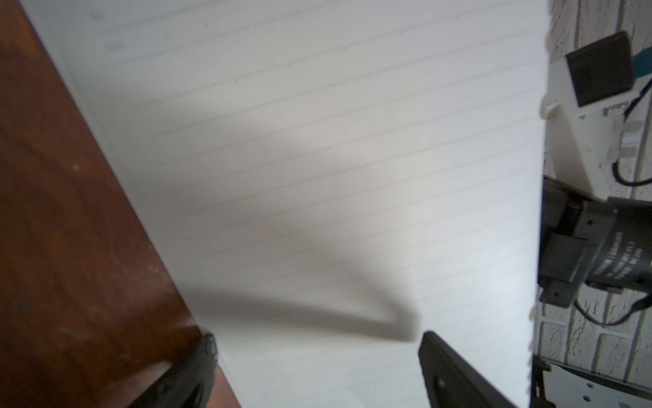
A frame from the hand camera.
Query: From the fingertips, how would one move along the gripper's axes to arrive at the page at (320, 139) in m? A rough figure will do.
Result: left by 0.00 metres, up by 0.07 metres, forward by 0.01 metres
